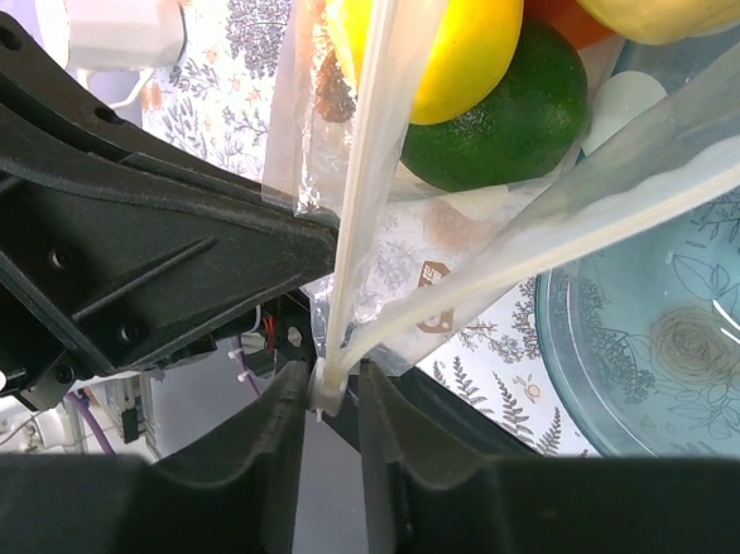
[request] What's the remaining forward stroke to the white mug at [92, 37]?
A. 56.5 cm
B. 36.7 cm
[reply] B
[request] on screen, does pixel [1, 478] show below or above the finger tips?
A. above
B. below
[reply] B
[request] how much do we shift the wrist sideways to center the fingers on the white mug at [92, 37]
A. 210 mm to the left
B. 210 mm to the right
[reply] A
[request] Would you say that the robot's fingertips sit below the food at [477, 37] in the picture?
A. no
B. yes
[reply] B
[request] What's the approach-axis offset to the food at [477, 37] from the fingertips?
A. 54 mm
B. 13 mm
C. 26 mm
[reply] A
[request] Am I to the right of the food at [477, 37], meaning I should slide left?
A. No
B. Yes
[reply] A
